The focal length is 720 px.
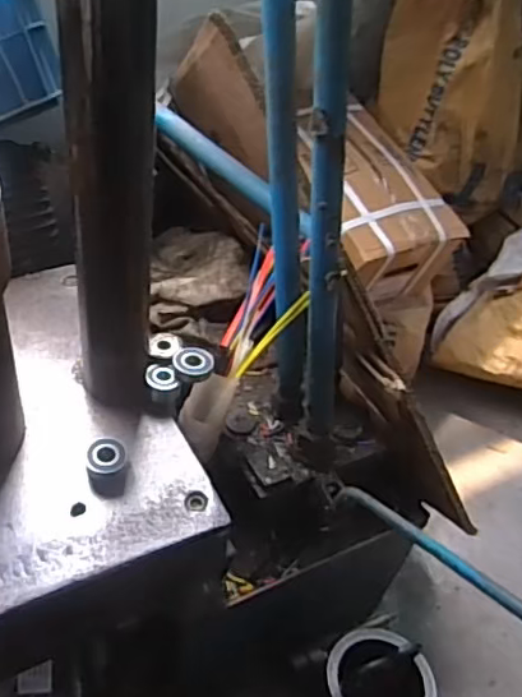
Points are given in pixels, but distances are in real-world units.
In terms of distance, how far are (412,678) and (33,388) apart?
537mm

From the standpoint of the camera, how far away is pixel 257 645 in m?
0.935

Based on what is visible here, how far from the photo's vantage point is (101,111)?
47.7cm

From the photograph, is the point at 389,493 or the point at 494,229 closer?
the point at 389,493

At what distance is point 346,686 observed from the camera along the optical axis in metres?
0.819

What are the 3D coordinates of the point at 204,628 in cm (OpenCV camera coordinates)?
(-7.7, 36.7, 92.6)

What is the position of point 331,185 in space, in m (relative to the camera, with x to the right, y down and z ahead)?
(0.052, -0.131, 0.604)

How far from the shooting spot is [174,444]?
67.0cm

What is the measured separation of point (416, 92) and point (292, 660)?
0.950m

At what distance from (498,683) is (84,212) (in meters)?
0.865

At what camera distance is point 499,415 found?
1386 millimetres

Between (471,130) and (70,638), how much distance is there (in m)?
1.033

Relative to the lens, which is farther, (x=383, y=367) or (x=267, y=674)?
(x=267, y=674)

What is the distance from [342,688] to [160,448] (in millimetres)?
369

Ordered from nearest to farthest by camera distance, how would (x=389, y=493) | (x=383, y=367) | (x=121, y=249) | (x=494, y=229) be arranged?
(x=121, y=249), (x=383, y=367), (x=389, y=493), (x=494, y=229)

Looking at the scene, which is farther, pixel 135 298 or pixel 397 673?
pixel 397 673

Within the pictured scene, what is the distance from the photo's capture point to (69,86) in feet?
1.566

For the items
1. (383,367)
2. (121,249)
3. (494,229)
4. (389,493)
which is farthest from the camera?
(494,229)

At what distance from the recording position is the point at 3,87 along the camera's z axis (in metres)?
0.733

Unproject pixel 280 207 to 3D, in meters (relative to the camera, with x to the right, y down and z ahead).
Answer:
(0.013, -0.128, 0.675)

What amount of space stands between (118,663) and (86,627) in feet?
0.196

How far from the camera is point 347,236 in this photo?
1080 millimetres

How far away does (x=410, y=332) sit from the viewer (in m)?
1.291
